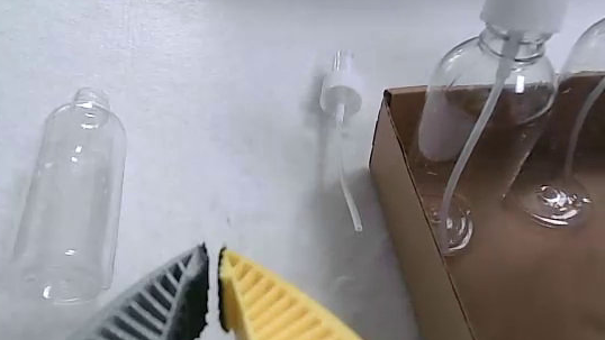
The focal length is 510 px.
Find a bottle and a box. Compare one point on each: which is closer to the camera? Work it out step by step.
Bottle: at (490, 89), depth ≈ 16.7 cm
Box: at (511, 309), depth ≈ 21.1 cm
Comparison: 16.7 < 21.1
Closer to the camera: bottle
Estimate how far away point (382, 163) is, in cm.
23.1
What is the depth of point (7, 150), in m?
0.283
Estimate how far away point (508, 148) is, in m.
0.178
